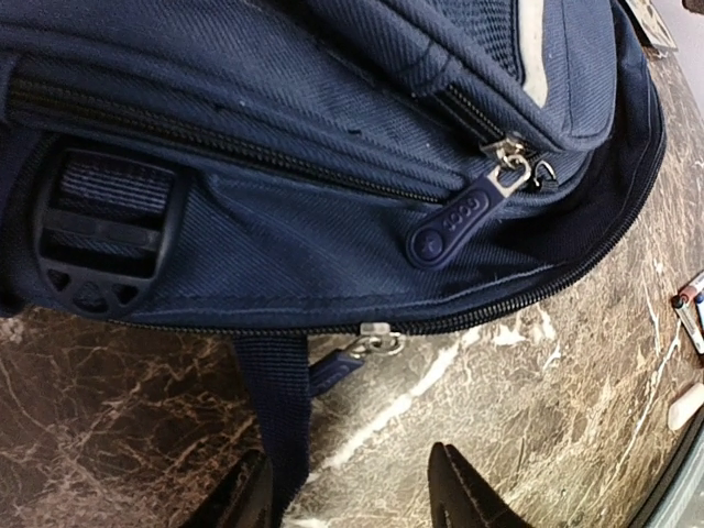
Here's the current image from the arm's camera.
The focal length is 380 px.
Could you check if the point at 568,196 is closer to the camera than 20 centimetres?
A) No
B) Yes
B)
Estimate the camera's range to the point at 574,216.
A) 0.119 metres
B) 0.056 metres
A)
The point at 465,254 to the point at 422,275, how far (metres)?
0.019 metres.
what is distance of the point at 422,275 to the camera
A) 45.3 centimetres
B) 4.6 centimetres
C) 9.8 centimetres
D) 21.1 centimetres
C)
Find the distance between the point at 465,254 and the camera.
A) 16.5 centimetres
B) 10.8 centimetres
B)
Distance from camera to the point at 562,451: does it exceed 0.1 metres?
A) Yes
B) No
A)
